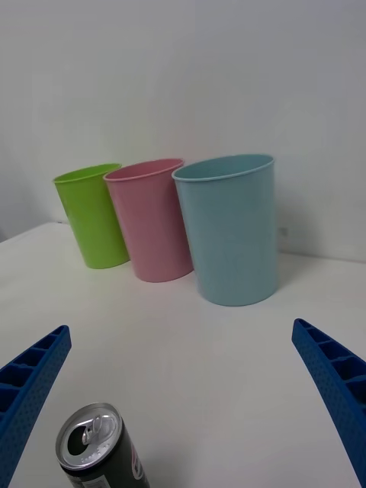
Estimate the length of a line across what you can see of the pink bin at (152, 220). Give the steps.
True span ≈ 26.8 cm
Opposite edges: (142, 162), (168, 281)
Apparent span = √((168 - 142)² + (281 - 162)²) = 122 px
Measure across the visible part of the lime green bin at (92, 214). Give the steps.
True span ≈ 25.9 cm
Opposite edges: (86, 167), (95, 268)
Apparent span = √((95 - 86)² + (268 - 167)²) = 101 px
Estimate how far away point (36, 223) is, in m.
1.270
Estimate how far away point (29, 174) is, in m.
1.123
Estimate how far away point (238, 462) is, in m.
0.287
